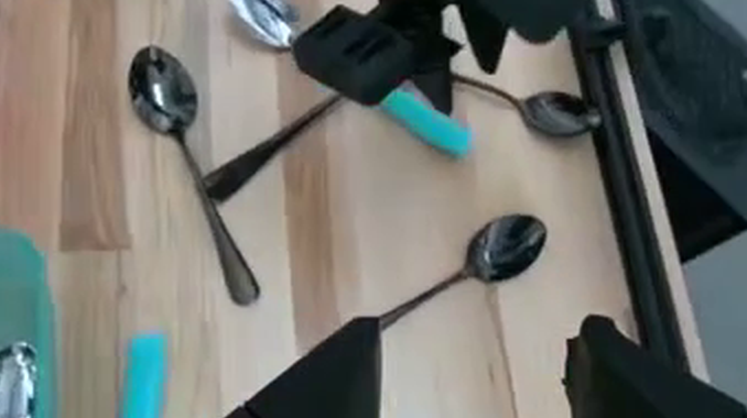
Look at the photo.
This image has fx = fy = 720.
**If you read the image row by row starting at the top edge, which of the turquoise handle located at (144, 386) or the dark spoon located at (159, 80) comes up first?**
The dark spoon.

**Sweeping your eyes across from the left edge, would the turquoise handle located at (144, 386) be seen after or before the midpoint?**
Before.

